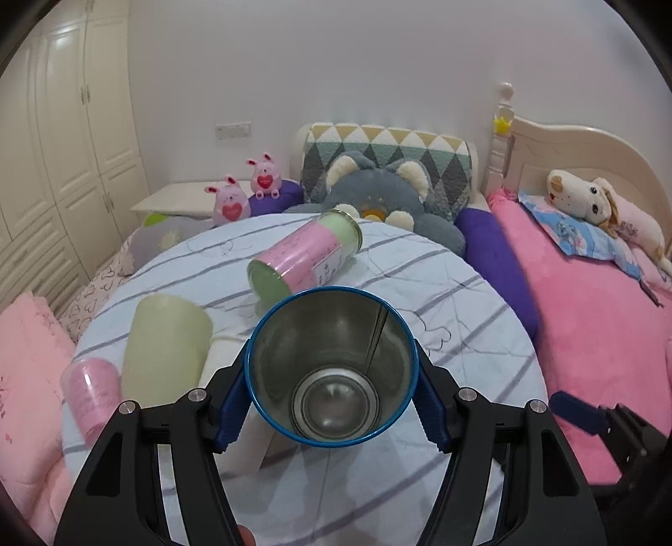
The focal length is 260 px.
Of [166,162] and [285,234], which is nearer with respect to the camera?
[285,234]

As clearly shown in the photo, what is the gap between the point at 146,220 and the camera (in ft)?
3.508

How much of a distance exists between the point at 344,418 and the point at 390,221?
2.441 ft

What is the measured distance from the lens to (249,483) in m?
0.135

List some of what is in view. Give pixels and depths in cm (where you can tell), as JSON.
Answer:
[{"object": "round striped table", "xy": [420, 294], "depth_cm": 28.6}, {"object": "pink bed", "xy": [588, 315]}, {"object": "small pink-labelled glass", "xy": [90, 395]}, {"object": "pink label", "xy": [305, 256], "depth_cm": 25.2}, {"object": "patterned cushion", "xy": [387, 155], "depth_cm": 87.1}, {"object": "blue-rimmed metal cup", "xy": [332, 366], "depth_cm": 13.0}]

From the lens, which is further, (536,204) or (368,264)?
(536,204)

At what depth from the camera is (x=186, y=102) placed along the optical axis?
1090 mm

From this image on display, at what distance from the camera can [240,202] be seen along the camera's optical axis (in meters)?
0.671

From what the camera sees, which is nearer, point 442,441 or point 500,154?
point 442,441

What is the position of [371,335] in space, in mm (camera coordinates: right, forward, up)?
(19, 116, -27)

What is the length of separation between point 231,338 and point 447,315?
0.216 meters

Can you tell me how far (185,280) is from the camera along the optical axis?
0.310 metres

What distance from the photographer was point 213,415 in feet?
0.217

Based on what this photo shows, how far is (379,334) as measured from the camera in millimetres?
112

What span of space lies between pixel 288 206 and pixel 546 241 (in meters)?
0.922

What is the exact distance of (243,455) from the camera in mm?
121

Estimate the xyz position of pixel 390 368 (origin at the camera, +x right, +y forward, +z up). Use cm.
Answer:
(2.7, 10.9, -4.2)

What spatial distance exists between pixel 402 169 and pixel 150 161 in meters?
1.745
